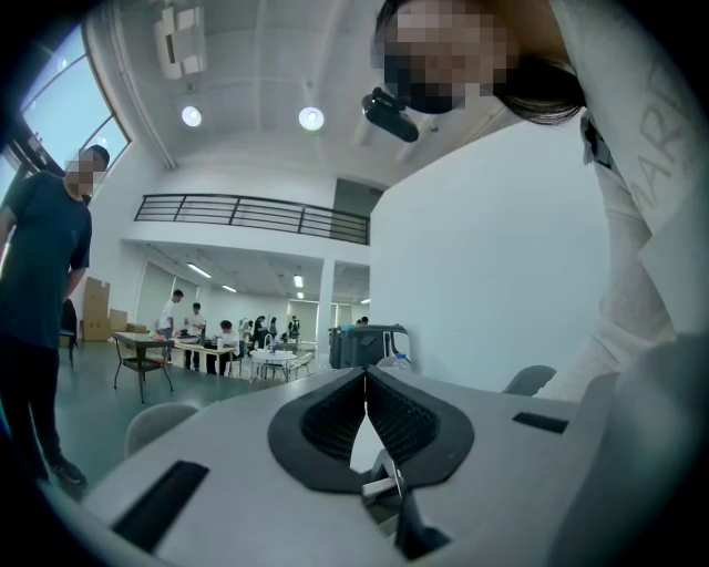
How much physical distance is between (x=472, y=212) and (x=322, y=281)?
2657 millimetres

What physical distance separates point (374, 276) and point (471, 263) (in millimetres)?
1978

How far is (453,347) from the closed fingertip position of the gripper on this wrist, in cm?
162.5

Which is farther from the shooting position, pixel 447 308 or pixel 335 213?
pixel 335 213

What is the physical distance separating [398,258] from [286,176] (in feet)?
11.609

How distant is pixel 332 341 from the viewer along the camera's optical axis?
235.0 centimetres

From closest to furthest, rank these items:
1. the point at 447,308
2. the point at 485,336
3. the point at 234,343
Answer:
the point at 485,336 < the point at 447,308 < the point at 234,343

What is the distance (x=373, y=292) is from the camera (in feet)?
10.196

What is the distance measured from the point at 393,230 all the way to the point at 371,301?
53.09 inches

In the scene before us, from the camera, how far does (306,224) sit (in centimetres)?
349.1

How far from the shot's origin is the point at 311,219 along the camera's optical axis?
3.551m

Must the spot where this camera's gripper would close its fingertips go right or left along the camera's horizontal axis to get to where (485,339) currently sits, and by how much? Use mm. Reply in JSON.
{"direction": "right", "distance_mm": 990}

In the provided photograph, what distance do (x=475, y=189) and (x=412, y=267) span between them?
115.8 cm

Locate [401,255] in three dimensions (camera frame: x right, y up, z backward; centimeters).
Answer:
(61.7, 41.5, -239.7)

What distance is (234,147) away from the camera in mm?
3174

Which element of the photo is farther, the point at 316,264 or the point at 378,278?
the point at 316,264

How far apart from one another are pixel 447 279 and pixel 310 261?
278.7cm

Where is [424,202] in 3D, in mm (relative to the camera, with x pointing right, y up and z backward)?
(858, 1072, -1998)

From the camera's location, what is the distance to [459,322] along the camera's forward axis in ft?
4.514

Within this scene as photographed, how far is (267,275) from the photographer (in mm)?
4475

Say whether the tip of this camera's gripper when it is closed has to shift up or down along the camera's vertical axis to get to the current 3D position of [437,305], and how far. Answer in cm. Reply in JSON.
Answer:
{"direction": "down", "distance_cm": 17.3}

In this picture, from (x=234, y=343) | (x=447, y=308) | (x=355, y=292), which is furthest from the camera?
(x=355, y=292)

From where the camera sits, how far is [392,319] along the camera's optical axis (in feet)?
7.897

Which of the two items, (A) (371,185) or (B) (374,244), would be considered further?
(A) (371,185)

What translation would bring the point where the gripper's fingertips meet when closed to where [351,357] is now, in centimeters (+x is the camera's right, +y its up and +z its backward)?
(-8.3, -66.6, -144.5)

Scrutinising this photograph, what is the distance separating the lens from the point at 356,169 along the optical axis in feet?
13.701

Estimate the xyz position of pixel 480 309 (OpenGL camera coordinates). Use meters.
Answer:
(0.992, -0.214, -1.199)
